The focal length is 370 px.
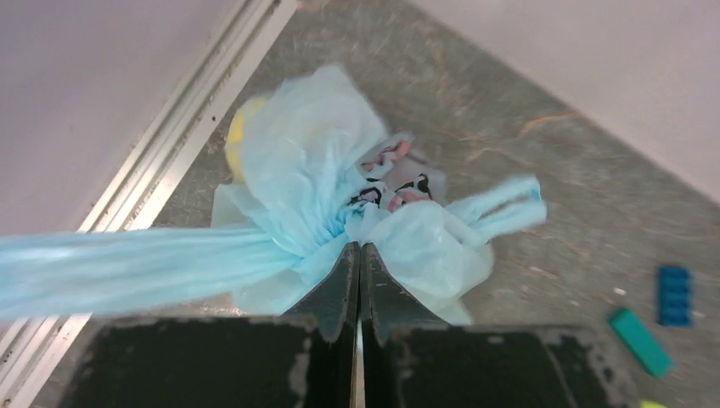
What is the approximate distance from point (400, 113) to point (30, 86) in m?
0.304

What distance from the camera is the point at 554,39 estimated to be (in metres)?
0.343

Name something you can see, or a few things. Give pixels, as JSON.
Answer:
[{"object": "plastic bag", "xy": [297, 161]}]

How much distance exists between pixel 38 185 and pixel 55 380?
0.606ft

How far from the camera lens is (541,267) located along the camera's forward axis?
0.396m

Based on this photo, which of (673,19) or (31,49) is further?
(673,19)

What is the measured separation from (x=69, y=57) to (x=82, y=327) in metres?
0.245

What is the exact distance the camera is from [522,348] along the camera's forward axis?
1.25 inches

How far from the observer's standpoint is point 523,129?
1.322 feet

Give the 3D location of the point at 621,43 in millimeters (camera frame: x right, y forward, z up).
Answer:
(217, 310, 138)

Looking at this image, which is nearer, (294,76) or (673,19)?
(673,19)

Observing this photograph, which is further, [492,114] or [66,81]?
[492,114]

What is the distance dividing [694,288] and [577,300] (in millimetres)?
142

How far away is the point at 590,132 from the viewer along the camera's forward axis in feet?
1.346

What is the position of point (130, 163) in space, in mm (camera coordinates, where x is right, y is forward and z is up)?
(-245, 379, 44)

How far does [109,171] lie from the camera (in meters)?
0.375

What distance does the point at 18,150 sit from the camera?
0.276 meters

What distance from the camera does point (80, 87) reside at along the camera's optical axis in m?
0.294
